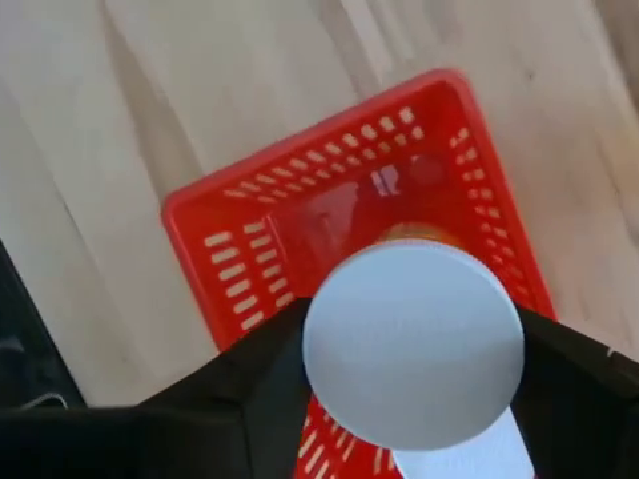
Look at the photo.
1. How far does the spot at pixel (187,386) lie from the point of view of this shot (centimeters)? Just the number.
6.7
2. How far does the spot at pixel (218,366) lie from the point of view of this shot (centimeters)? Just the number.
7.3
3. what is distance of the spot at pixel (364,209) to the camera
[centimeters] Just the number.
19.4
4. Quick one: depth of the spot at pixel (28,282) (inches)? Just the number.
10.3
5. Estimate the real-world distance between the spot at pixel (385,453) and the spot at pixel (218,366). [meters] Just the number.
0.153
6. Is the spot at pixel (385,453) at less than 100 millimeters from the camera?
no
